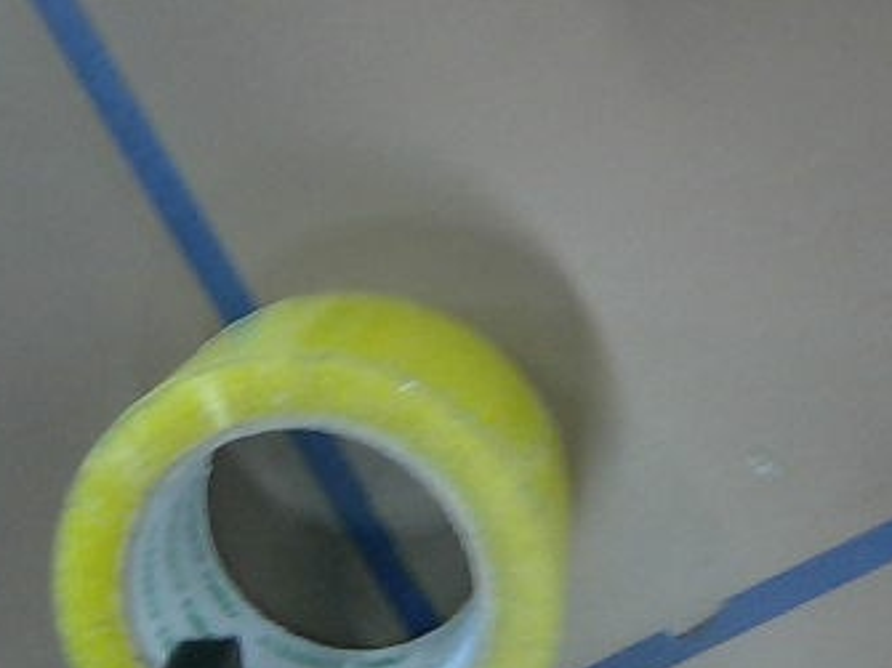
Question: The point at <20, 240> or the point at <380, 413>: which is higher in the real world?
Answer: the point at <380, 413>

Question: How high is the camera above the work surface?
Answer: 0.289 m

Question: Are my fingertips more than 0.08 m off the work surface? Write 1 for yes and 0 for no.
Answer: 1

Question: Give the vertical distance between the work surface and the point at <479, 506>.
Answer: 0.050 m

